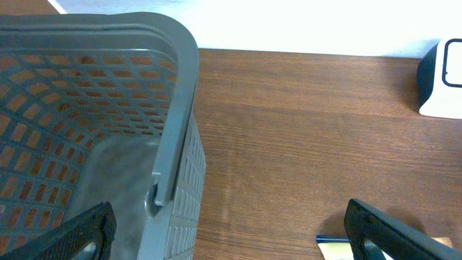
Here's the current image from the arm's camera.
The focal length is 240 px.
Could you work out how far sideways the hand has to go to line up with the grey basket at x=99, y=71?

Left: 190 millimeters.

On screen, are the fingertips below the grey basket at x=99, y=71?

Yes.

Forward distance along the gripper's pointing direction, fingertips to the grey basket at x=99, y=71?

About 267 millimeters.

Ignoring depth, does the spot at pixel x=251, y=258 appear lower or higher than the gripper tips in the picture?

Lower.

